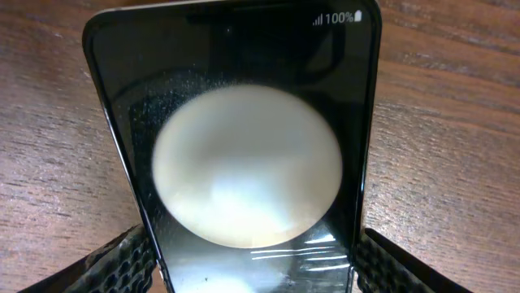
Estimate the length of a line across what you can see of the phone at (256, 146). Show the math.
Actual size ≈ 7.1 cm
Opposite edges: (116, 146), (367, 146)
Size in the image = 367 - 116 = 251 px
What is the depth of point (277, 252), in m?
0.091
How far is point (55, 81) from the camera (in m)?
0.074
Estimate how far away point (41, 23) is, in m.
0.068
